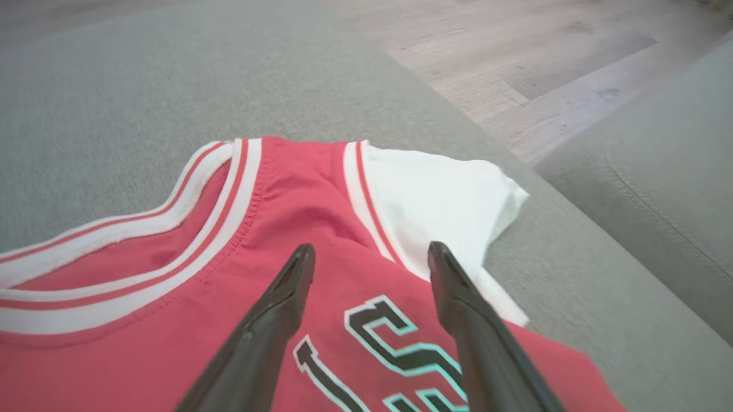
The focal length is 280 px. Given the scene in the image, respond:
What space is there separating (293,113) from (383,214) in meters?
0.14

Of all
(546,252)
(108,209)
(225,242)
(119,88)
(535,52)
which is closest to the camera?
(225,242)

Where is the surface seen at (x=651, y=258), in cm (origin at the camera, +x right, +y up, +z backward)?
(33.9, -3.4, -32.3)

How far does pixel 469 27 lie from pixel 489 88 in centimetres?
46.7

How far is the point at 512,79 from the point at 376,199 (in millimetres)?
1139

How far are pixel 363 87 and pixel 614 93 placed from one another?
1.33m

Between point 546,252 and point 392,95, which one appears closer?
point 546,252

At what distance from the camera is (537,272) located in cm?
18.6

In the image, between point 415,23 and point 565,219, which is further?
point 415,23

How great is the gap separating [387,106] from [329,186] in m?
0.14

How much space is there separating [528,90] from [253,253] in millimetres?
1185

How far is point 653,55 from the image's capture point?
4.406 ft

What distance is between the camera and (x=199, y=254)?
0.15 meters

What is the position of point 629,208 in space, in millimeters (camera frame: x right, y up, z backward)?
(311, 26, -325)

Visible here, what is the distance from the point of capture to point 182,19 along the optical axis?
0.32 meters

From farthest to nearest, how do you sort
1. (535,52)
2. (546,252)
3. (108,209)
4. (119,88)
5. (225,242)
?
(535,52) > (119,88) > (546,252) > (108,209) > (225,242)

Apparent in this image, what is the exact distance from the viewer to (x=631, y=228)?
329 millimetres

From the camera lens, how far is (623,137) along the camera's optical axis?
357mm

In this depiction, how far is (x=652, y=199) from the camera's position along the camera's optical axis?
310 millimetres

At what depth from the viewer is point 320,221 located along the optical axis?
159 millimetres

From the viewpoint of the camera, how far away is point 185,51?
0.28 metres

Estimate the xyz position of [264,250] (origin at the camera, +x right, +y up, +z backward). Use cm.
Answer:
(-5.5, -1.1, -15.3)
